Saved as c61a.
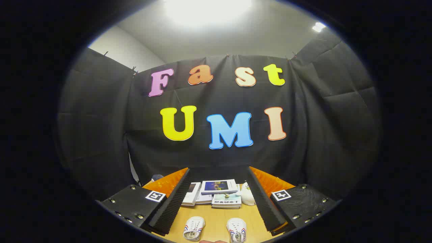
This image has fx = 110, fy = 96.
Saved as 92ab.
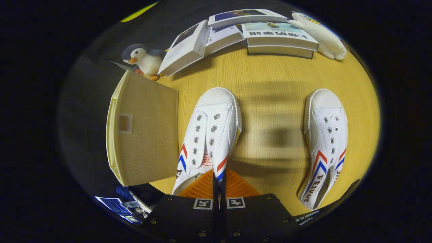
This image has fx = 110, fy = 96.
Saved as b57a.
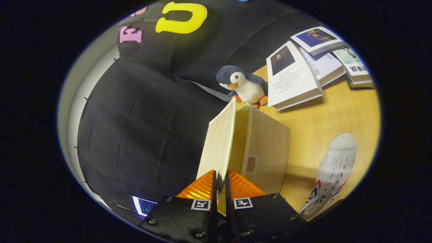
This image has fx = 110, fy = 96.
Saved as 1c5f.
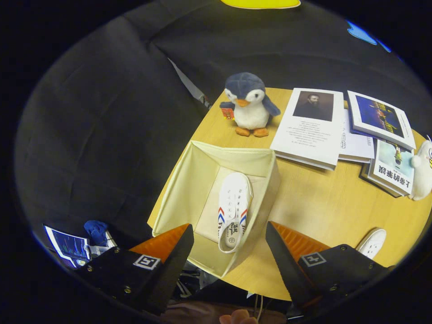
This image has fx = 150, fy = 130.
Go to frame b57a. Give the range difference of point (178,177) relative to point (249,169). 66.2 cm.
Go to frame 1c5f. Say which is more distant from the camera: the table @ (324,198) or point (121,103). Point (121,103).
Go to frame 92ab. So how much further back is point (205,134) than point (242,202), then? 8.4 cm.
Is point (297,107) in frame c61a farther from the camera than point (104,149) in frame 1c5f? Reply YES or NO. YES.
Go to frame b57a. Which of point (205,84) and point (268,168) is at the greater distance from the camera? Point (205,84).
